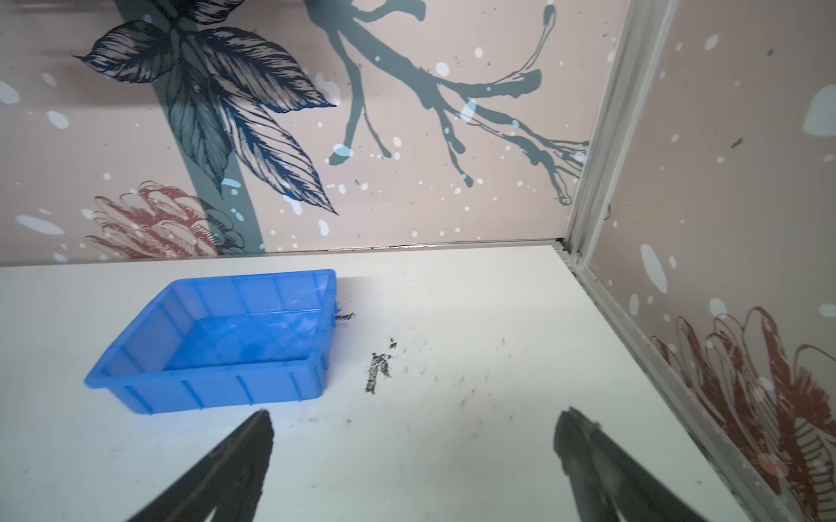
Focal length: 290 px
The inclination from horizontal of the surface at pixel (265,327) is 3 degrees.
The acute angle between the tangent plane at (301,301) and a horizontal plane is 85 degrees.
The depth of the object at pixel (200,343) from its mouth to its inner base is 2.2 in.
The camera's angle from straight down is 55 degrees.
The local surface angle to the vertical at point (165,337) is 3 degrees.
